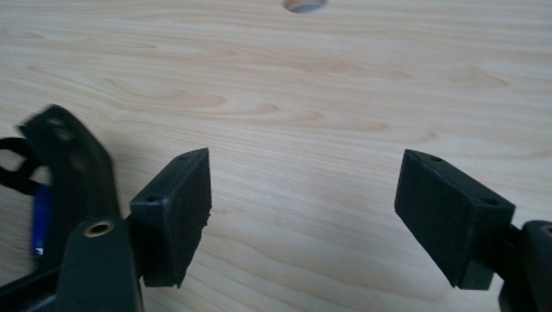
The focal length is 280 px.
distance the pouch at (68,163) to point (382,27) - 28.0 centimeters
further back: point (288,133) or the pouch at (68,163) - point (288,133)
Euclidean distance point (382,278) to point (253,46) - 23.7 centimeters
farther from viewpoint point (514,99) vs point (87,118) - point (87,118)
real distance point (514,99) to point (87,118) - 35.1 centimeters
